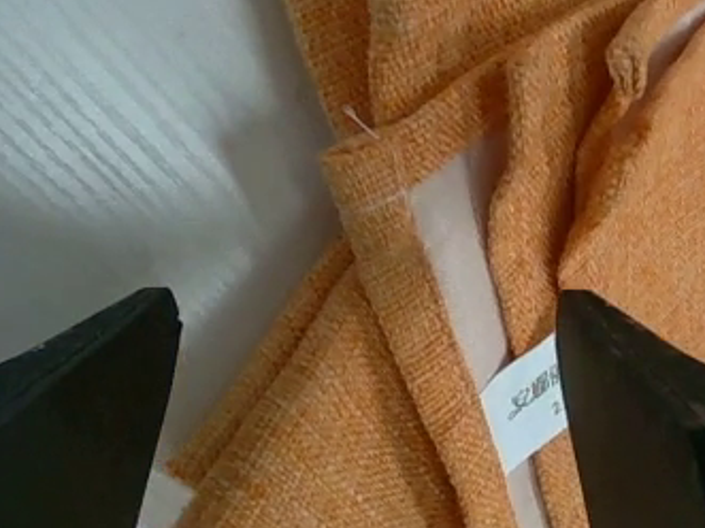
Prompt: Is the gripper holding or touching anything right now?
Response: The gripper's jaws are open with nothing clearly held between their tips, though the right one overlaps the fabric in view.

Prompt: Does the camera see pixel (158, 3) from a shorter distance than the white label at (518, 397)? Return a boolean.
Response: true

Prompt: Which lies at the greater depth: pixel (476, 446) or pixel (67, 382)?
Response: pixel (476, 446)

Prompt: Measure the straight-line distance from the white label at (518, 397) to pixel (26, 7). I need it in centimeters.
Response: 12.5 cm

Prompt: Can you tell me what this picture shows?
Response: Two dark gripper fingers are open above a crumpled orange woven fabric item with a white printed tag, lying on a pale, shiny surface.

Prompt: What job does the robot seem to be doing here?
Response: Handling or folding fabric

